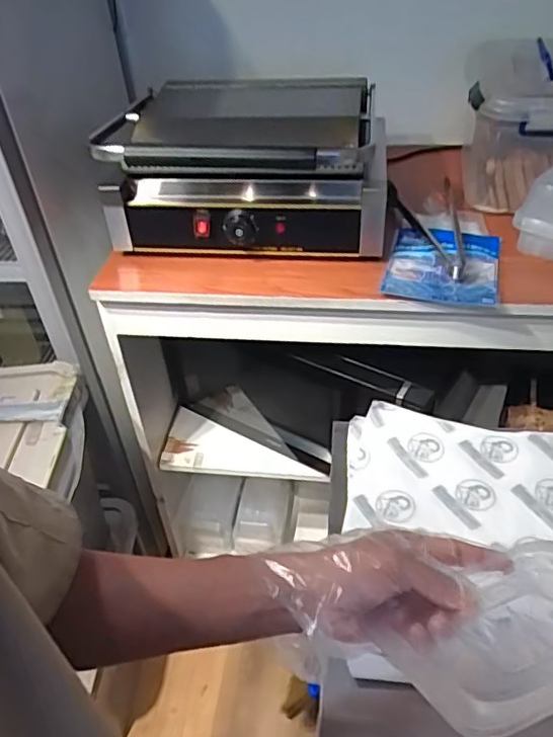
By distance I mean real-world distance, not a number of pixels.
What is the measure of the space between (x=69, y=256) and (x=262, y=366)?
389 mm

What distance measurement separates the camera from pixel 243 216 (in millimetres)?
872

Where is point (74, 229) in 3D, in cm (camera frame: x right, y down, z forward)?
(-34.8, -24.0, 100.6)

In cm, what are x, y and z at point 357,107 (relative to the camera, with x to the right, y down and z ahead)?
(12.7, -41.2, 92.2)

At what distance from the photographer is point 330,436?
3.596 feet

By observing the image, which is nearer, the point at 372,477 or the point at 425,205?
the point at 372,477

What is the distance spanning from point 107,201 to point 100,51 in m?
0.540

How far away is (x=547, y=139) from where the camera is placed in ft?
2.972

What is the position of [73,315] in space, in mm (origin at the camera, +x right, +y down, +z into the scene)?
(-352, -92, 1014)

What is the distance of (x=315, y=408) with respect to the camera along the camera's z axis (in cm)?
108.4

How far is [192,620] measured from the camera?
0.408m

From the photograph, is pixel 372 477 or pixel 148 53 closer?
pixel 372 477

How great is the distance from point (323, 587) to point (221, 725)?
1104 mm

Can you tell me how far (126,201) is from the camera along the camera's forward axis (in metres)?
0.907

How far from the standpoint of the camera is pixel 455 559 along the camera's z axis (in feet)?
1.448

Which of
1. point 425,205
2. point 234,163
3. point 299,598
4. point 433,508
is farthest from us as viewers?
point 425,205

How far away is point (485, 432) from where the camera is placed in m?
0.716

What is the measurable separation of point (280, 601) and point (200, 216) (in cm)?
63.8

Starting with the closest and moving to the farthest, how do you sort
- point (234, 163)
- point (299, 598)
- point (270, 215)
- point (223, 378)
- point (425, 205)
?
point (299, 598), point (234, 163), point (270, 215), point (425, 205), point (223, 378)

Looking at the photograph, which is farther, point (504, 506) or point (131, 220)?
point (131, 220)

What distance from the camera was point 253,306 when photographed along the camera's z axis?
0.884 metres

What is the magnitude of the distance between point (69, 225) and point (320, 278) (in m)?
0.450

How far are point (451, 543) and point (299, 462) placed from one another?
2.399 ft
